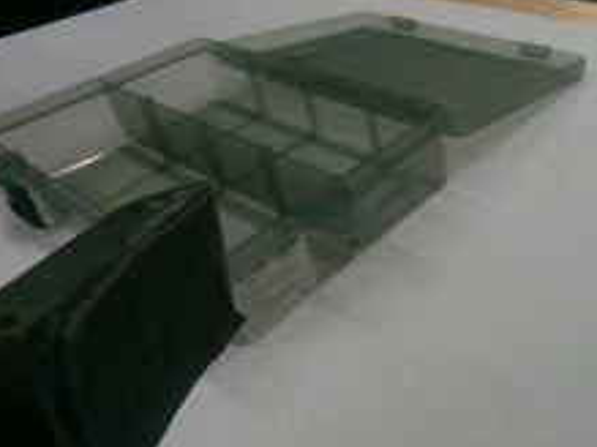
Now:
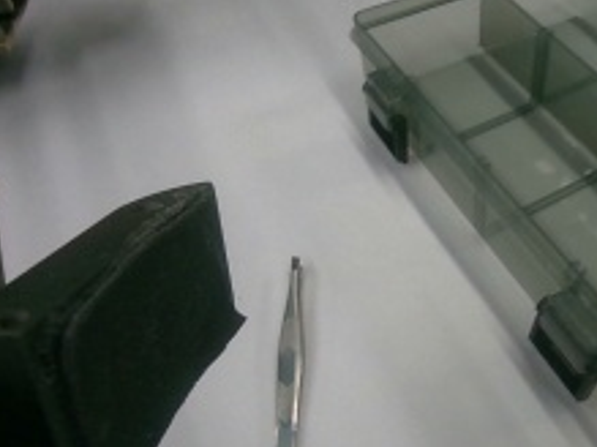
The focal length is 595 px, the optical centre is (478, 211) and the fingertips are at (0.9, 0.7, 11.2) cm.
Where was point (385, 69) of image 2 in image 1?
[1, 157]
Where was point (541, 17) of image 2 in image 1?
[181, 106]
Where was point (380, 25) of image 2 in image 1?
[5, 132]
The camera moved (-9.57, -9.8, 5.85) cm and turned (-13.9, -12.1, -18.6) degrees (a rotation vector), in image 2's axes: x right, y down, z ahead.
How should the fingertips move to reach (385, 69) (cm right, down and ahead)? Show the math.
Same point in image 1: (1, 157)
Lens distortion: small
With the camera's turn undone = (1, 157) rotated by (13.9, 12.1, 18.6) degrees = (211, -102)
Disparity in x = 211 - 385 = -174 px
Pixels from centre = 211 - 478 = -267 px
Depth = (focal length * move right - pixels from centre * move ahead) / disparity = (595 * (-9.57) - (-267) * 5.85) / (-174) = (-5694.15 - (-1561.95)) / (-174) = -4132.2 / (-174) = 23.7 cm
Right of the camera = (x - centre x) * depth / focal length = (385 - 478) * 23.7 / 595 = -3.7 cm
Down from the camera = (y - centre y) * depth / focal length = (69 - 211) * 23.7 / 595 = -5.7 cm
From the fingertips = (right, down, depth) - fingertips = (-3.7, -5.7, 23.7) - (0.9, 0.7, 11.2) = (-4.6, -6.4, 12.5) cm
Is that point where the fingertips would close? no
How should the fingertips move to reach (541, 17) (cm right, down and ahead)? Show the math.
Same point in image 1: (181, 106)
Lens distortion: small
With the camera's turn undone = (181, 106) rotated by (13.9, 12.1, 18.6) degrees = (376, -110)
Disparity in x = 376 - 541 = -165 px
Pixels from centre = 376 - 478 = -102 px
Depth = (focal length * move right - pixels from centre * move ahead) / disparity = (595 * (-9.57) - (-102) * 5.85) / (-165) = (-5694.15 - (-596.7)) / (-165) = -5097.45 / (-165) = 30.9 cm
Right of the camera = (x - centre x) * depth / focal length = (541 - 478) * 30.9 / 595 = 3.3 cm
Down from the camera = (y - centre y) * depth / focal length = (17 - 211) * 30.9 / 595 = -10.1 cm
From the fingertips = (right, down, depth) - fingertips = (3.3, -10.1, 30.9) - (0.9, 0.7, 11.2) = (2.4, -10.8, 19.7) cm
Is that point where the fingertips would close? no
